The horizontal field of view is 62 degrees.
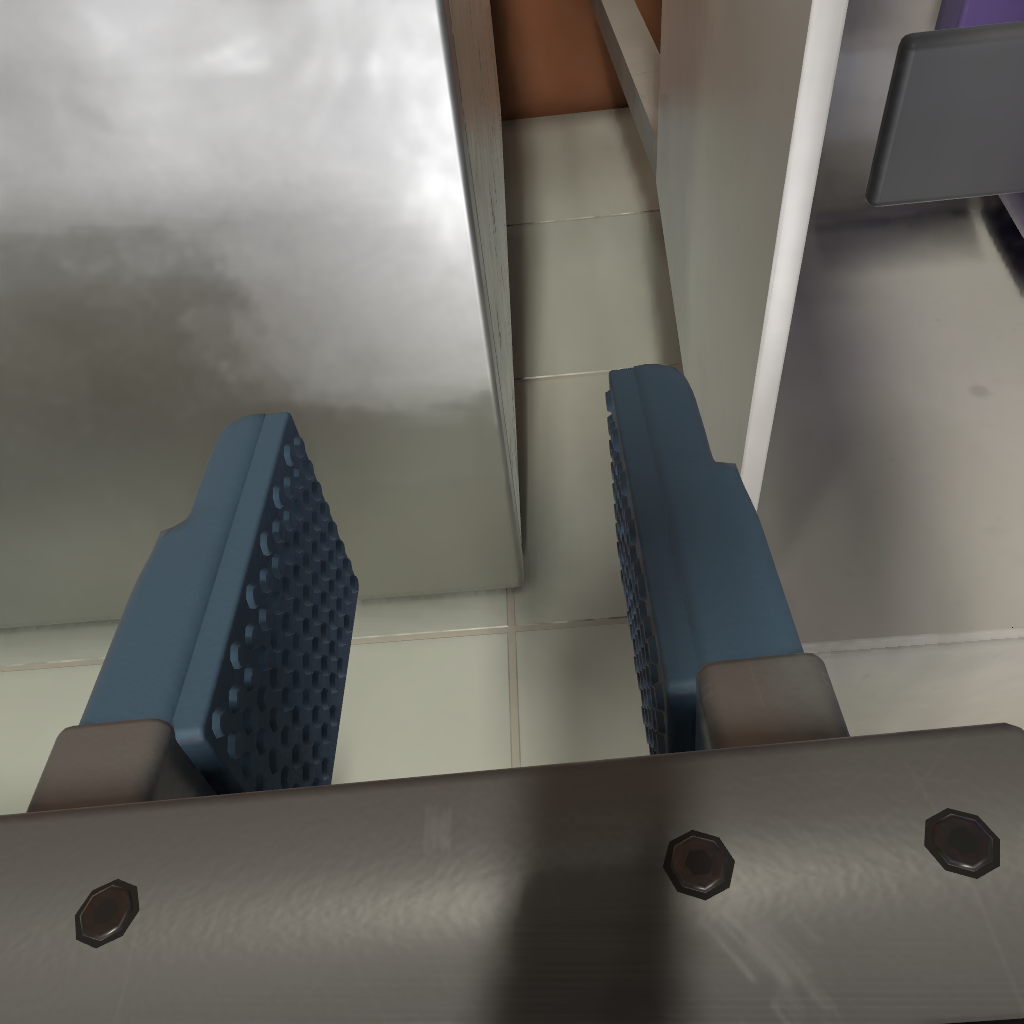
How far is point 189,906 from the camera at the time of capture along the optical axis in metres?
0.063

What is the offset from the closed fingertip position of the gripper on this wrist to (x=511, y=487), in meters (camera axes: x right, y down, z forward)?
(0.006, -0.011, 0.379)

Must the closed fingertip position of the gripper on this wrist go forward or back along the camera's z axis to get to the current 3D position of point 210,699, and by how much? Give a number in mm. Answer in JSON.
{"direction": "back", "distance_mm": 46}

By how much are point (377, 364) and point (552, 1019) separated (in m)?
0.399

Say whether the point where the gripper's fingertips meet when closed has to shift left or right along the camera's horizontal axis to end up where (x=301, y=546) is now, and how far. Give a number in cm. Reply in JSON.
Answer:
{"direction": "left", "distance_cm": 2.2}

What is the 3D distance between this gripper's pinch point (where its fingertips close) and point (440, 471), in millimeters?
362

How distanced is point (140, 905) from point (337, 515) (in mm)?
460

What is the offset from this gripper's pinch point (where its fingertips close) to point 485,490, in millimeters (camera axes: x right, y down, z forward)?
(-9, -9, 372)

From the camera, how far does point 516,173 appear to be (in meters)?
0.965

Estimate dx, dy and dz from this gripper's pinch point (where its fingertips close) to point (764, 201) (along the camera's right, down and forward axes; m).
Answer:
(0.078, -0.085, 0.112)

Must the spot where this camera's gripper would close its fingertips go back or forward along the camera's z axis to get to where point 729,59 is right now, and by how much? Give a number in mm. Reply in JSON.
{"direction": "forward", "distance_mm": 157}

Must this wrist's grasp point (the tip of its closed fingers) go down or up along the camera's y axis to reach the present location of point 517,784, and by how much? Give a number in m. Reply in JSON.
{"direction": "down", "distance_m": 0.024}

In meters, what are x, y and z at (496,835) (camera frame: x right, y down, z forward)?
(-0.001, 0.024, 0.063)

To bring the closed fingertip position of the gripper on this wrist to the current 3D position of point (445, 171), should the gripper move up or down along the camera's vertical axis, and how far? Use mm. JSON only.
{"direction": "up", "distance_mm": 139}

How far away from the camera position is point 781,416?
466 millimetres

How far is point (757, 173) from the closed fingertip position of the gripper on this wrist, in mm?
172

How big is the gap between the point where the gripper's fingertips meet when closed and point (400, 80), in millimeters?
260

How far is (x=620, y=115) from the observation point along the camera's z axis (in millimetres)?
1036

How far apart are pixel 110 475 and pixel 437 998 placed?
486mm

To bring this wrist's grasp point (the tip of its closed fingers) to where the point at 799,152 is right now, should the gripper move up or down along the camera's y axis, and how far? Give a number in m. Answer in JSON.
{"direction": "up", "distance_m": 0.085}
